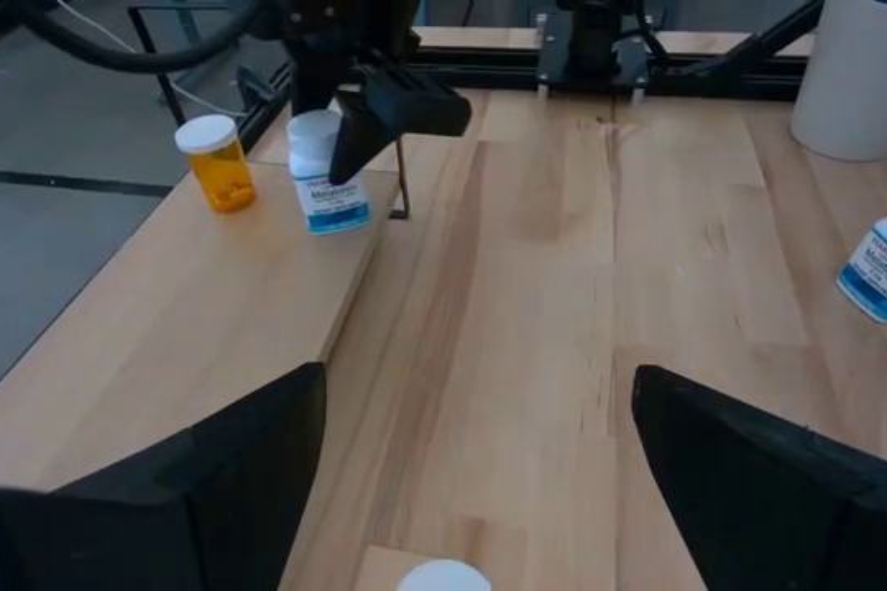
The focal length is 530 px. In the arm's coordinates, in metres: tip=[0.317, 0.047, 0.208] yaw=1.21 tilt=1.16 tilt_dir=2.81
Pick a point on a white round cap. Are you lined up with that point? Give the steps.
White round cap: at (206, 133)
Spot straight below the gripper: below the picture
Gap right in the picture ≈ -0.192 m
Gap up in the picture ≈ 0.304 m
Picture right, in the arm's axes = (cos(yaw), sin(yaw)) = (cos(1.21), sin(1.21)) = (0.353, 0.936)
Picture up, in the arm's axes = (-sin(yaw), cos(yaw)) = (-0.936, 0.353)
Move = gap right × picture right + gap up × picture up = -0.192 × (0.353, 0.936) + 0.304 × (-0.936, 0.353) = (-0.352, -0.072) m
New position = tip + move = (0.317, 0.047) + (-0.352, -0.072) = (-0.035, -0.025) m
Length of the move = √((-0.352)² + (-0.072)²) = 0.359 m
Lined up (within 0.02 m)? 0.359 ≥ 0.02, so no
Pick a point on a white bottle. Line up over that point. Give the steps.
White bottle: at (334, 204)
Spot straight below the gripper: below the picture
Gap right in the picture ≈ -0.099 m
Gap up in the picture ≈ 0.269 m
Picture right, in the arm's axes = (cos(yaw), sin(yaw)) = (cos(1.21), sin(1.21)) = (0.353, 0.936)
Picture up, in the arm's axes = (-sin(yaw), cos(yaw)) = (-0.936, 0.353)
Move = gap right × picture right + gap up × picture up = -0.099 × (0.353, 0.936) + 0.269 × (-0.936, 0.353) = (-0.287, 0.002) m
New position = tip + move = (0.317, 0.047) + (-0.287, 0.002) = (0.030, 0.049) m
Length of the move = √((-0.287)² + 0.002²) = 0.287 m
Already lined up (within 0.02 m)? 0.287 ≥ 0.02, so no
